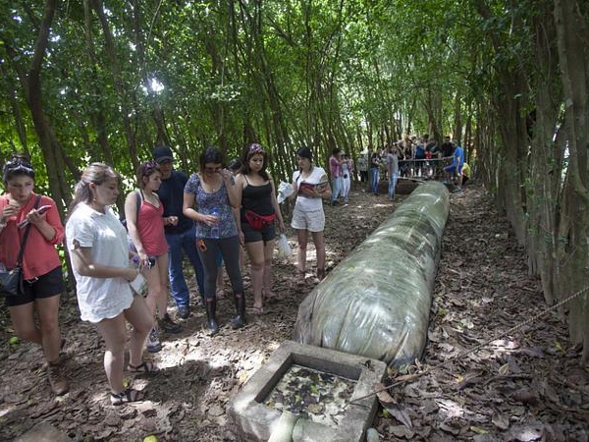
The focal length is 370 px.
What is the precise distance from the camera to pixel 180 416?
2472 millimetres

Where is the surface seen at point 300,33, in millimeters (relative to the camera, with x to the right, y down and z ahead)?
(153, -4770, 9435)

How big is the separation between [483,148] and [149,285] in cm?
1002

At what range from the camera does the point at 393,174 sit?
10.5 m

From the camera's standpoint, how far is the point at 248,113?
7.27m

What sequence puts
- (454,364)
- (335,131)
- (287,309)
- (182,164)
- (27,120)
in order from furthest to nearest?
(335,131), (182,164), (27,120), (287,309), (454,364)

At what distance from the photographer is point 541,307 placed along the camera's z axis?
12.0 ft

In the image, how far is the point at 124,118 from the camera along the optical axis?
4.54 m

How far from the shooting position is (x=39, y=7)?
437 cm

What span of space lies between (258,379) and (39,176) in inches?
190

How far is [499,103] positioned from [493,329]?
336 cm

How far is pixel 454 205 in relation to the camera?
9.04m

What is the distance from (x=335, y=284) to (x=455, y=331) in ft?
3.87

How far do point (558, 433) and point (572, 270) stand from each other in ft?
4.58

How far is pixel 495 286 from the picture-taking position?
168 inches

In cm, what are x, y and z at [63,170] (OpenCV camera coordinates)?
(-284, -62, 442)

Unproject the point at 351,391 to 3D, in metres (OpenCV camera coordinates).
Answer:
(0.37, 1.11, 2.42)

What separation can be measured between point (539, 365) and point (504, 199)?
16.9 feet

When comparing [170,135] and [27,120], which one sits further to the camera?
[170,135]

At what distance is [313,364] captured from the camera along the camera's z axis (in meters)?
2.62

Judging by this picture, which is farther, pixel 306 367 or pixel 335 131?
pixel 335 131

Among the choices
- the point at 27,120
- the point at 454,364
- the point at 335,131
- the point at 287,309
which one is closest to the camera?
the point at 454,364
